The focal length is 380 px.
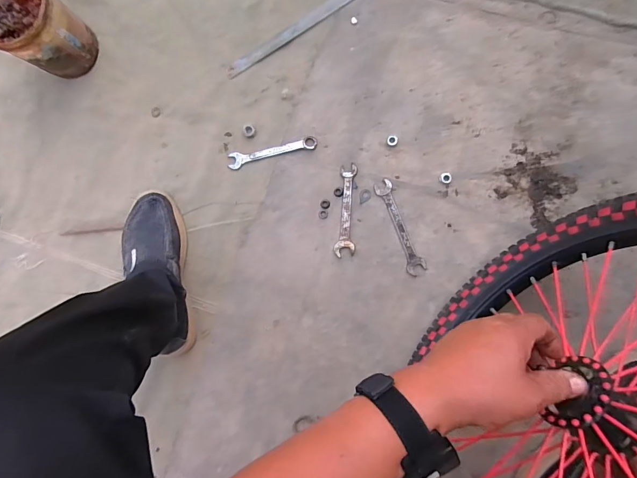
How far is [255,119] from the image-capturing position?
2.124ft

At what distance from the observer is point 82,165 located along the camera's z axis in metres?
0.683

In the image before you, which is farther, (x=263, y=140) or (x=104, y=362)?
(x=263, y=140)

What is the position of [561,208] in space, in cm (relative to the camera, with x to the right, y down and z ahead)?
(36.9, -4.7, 59.2)

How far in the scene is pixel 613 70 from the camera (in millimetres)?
588

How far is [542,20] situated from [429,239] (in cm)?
37.9

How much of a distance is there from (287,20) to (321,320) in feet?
1.650

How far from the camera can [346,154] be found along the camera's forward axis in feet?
2.056

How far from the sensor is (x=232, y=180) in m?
0.654

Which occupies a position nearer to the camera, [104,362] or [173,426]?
[104,362]

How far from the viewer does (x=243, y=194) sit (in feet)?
2.145

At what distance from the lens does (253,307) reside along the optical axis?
653 mm

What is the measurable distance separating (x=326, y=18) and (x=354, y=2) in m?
0.052

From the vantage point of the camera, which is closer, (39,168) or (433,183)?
(433,183)

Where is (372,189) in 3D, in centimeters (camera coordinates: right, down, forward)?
(8.8, -8.1, 62.4)

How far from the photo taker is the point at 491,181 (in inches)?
23.83

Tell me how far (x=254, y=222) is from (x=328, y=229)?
127mm

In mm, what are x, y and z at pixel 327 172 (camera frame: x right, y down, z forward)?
(14, -110, 632)

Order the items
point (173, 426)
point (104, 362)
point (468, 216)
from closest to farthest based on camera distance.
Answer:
point (104, 362) < point (468, 216) < point (173, 426)

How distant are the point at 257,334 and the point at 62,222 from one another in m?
0.410

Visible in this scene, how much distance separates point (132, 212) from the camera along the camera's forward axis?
0.631 meters

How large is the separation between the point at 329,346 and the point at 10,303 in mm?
586

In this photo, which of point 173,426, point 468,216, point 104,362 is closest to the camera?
point 104,362
